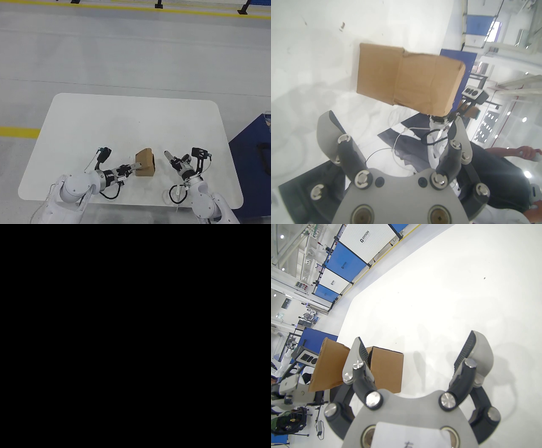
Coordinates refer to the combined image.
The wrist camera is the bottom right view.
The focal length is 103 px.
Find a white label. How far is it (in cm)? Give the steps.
Pixel: (408, 434)
Opposite edges: (373, 435), (450, 435)
Span in pixels = 450 − 373 = 77 px
True span ≈ 3.4 cm
Depth = focal length × true span / span in pixels = 103 × 3.4 / 77 = 4.5 cm
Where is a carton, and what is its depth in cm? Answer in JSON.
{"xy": [386, 370], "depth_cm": 19.5}
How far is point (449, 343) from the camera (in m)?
0.184
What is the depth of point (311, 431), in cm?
217.5
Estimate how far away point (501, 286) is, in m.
0.163
